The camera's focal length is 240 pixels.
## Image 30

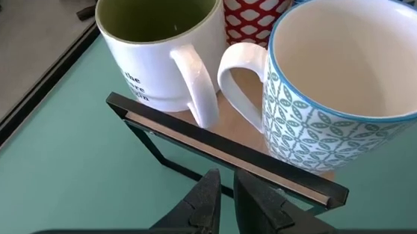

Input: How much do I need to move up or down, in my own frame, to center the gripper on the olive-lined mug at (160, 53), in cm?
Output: 5.3 centimetres up in the wrist view.
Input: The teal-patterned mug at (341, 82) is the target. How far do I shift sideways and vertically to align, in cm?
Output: The move is 7.9 centimetres to the right and 3.5 centimetres up.
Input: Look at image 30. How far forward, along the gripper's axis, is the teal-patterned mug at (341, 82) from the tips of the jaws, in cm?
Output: Estimated 6.4 centimetres.
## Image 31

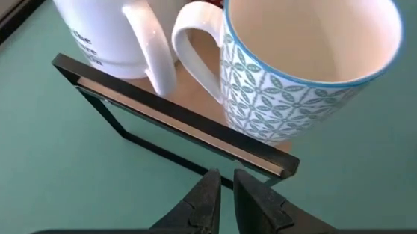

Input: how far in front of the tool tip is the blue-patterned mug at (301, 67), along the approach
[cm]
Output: About 6.7 centimetres, forward only.
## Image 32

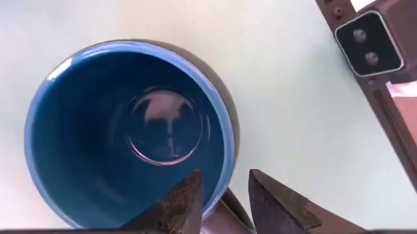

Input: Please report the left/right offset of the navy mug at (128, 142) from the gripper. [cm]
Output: It's 6.0 centimetres to the left.
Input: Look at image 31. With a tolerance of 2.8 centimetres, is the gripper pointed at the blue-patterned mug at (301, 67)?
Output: no
